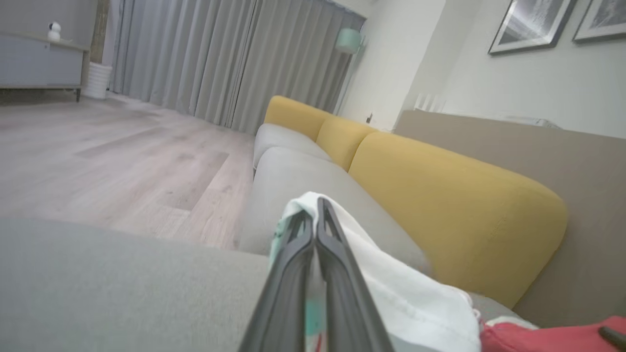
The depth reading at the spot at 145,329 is 237 mm.
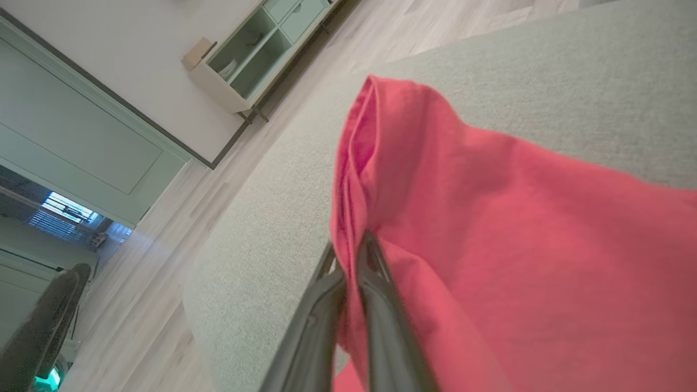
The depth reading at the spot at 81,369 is 1569 mm.
